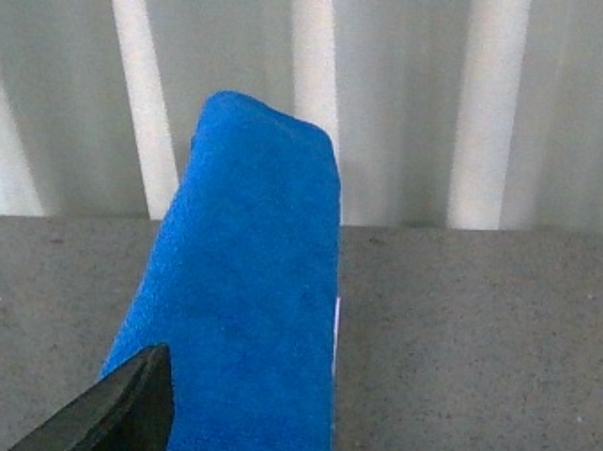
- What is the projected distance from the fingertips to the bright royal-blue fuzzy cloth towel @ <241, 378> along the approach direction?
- 156 mm
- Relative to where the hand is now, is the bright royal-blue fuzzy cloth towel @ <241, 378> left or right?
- left
